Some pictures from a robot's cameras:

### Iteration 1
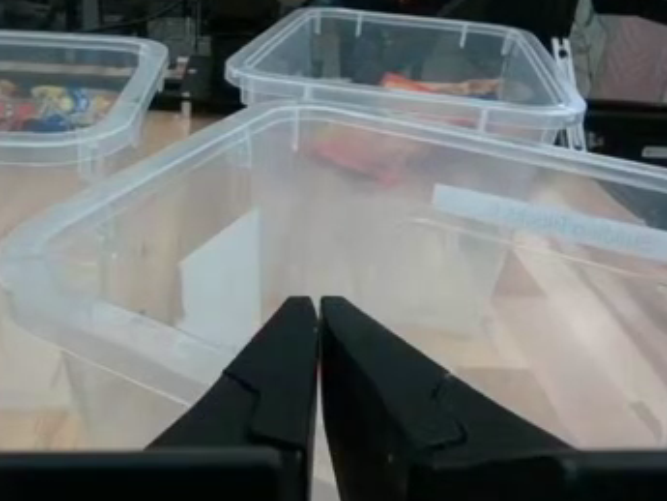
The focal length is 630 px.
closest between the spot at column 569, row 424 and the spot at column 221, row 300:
spot at column 221, row 300

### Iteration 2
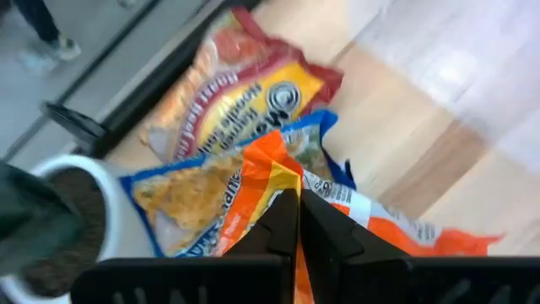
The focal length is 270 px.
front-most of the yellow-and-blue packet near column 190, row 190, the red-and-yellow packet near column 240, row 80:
yellow-and-blue packet

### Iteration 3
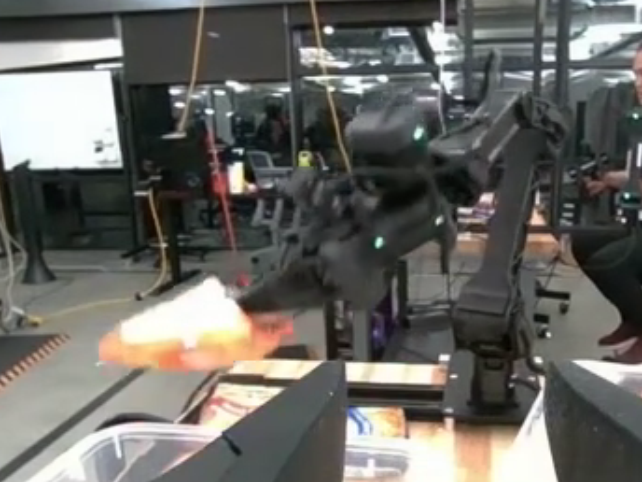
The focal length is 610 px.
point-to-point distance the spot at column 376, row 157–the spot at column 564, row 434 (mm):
432
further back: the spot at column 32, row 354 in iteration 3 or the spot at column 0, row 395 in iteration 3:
spot at column 32, row 354 in iteration 3
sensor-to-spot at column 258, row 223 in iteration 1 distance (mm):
303
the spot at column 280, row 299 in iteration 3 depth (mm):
517
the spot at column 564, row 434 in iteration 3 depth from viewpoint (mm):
89
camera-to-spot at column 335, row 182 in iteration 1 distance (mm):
315
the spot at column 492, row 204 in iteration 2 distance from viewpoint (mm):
180
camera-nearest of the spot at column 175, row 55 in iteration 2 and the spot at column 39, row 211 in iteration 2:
spot at column 39, row 211 in iteration 2
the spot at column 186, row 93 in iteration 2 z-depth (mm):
213
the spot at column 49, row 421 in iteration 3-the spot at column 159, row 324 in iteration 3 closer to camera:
spot at column 159, row 324 in iteration 3
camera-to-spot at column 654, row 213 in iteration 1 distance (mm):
267
